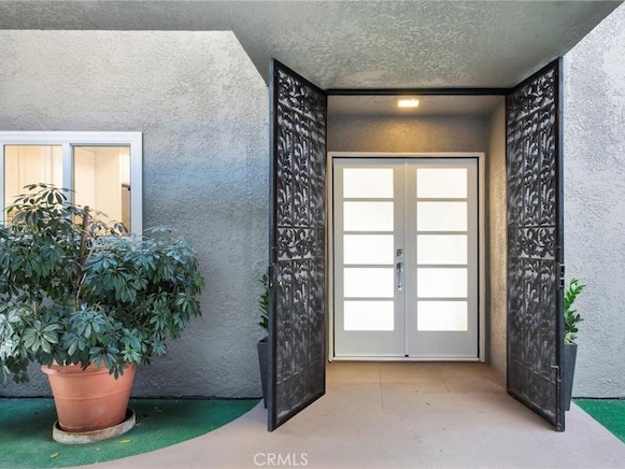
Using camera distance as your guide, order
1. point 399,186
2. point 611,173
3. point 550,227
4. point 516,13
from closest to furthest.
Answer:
point 516,13, point 550,227, point 611,173, point 399,186

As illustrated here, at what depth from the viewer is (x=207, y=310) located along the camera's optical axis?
4085 millimetres

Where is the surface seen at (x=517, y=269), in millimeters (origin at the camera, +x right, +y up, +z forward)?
(1760, -300, 3676)

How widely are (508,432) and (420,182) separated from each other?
107 inches

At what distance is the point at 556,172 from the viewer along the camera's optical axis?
3.12 metres

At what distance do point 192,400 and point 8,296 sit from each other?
5.77ft

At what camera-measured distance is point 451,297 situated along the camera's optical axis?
4.86 metres

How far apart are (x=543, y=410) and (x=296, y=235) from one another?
2.32m

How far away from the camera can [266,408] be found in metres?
3.64

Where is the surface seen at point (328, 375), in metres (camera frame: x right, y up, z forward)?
(0.17, -1.44, 4.38)

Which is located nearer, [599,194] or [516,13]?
[516,13]

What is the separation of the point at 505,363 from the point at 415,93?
9.09ft

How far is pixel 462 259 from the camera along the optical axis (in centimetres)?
486

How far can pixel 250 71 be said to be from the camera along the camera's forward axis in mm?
4024

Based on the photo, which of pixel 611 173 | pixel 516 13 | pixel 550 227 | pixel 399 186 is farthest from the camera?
pixel 399 186

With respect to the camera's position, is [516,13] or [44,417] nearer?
[516,13]

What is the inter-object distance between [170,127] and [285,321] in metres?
2.16

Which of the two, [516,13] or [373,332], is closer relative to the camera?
[516,13]

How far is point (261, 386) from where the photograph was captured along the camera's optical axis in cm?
394

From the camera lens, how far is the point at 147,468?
8.85ft

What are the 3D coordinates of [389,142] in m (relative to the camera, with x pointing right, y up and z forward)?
(0.87, 1.03, 4.82)

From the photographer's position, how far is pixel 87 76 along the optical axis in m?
4.07

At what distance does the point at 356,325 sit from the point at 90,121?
3.44 m
